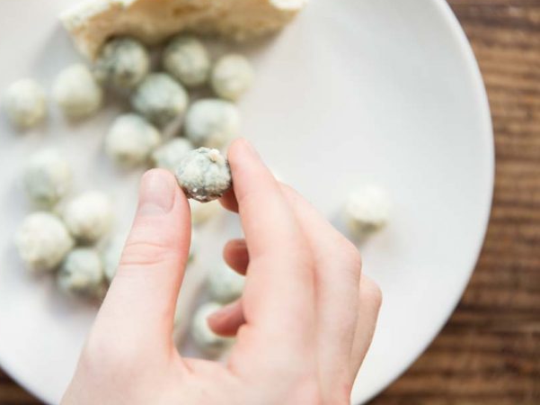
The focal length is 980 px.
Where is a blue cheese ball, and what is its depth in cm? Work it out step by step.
Location: (42, 241)
Opposite edges: (42, 211), (43, 271)
Span in pixels = √((43 − 42)² + (271 − 211)²) = 60 px
Actual span ≈ 2.5 cm
Distance from the camera = focal length × actual span ÷ span in pixels = 980 × 2.5 ÷ 60 = 40.8 cm
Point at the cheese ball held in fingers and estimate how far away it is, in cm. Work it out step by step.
Location: (204, 175)
Opposite edges: (176, 170), (230, 179)
Span in pixels = √((230 − 176)² + (179 − 170)²) = 55 px
Actual span ≈ 1.8 cm
Distance from the camera = focal length × actual span ÷ span in pixels = 980 × 1.8 ÷ 55 = 32.1 cm
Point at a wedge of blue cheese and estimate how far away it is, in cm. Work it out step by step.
Location: (182, 9)
Opposite edges: (62, 18), (306, 0)
Span in pixels = √((306 − 62)² + (18 − 0)²) = 245 px
Actual span ≈ 10.2 cm
Distance from the camera = focal length × actual span ÷ span in pixels = 980 × 10.2 ÷ 245 = 40.8 cm
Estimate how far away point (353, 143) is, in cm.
42.5
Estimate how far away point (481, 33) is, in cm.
44.2
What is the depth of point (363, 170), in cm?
42.6
